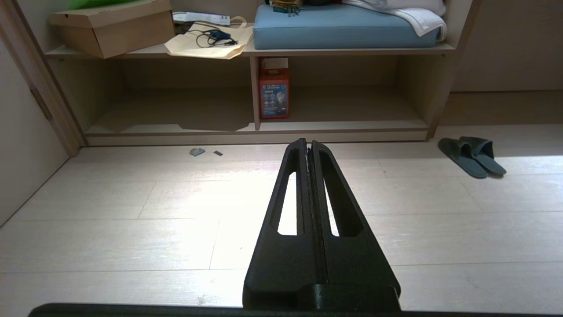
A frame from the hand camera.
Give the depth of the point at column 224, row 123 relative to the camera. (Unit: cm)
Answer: 134.7 cm
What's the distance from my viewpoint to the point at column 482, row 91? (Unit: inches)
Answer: 69.2 in
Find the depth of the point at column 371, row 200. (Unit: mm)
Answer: 1049 mm
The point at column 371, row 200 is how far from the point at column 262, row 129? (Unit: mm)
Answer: 574 mm
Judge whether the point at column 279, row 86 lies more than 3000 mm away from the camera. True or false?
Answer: False
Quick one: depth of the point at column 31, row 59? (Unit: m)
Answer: 1.047 m
